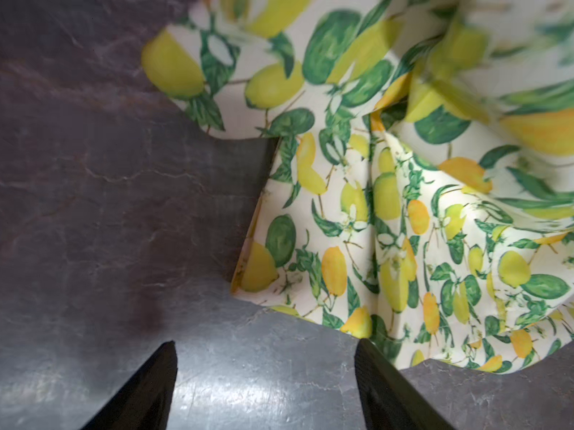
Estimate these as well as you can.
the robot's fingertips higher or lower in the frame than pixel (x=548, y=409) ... higher
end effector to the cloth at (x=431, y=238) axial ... 7.2 centimeters
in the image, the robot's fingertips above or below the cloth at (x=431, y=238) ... below
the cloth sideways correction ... right by 10.8 centimeters
